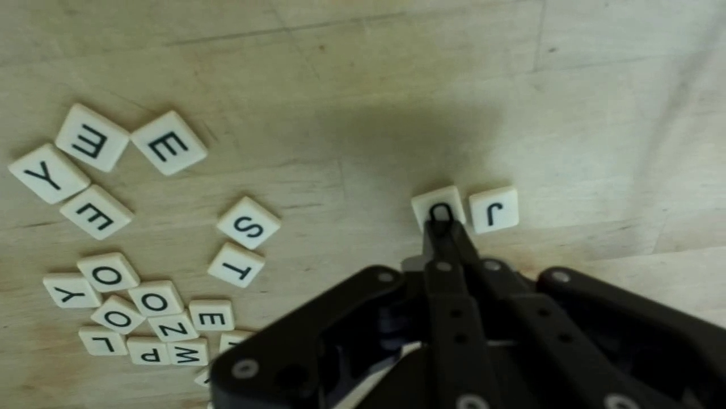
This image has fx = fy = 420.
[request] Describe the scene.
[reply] Cream-coloured letter tiles with black letters are scattered on a pale wooden surface, mostly on the left. A black gripper reaches in from the bottom, with its tip over one of two tiles set apart from the rest.
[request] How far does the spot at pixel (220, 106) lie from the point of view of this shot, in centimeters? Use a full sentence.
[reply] The distance between the lens and the spot at pixel (220, 106) is 14.0 centimeters.
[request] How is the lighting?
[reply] Dim and uneven, with soft shadows.
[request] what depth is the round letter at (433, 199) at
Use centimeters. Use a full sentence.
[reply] Measured from the camera, the round letter at (433, 199) is 16.5 centimeters away.
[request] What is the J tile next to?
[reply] The J tile is next to another letter tile, which is partly covered by the gripper's tip.
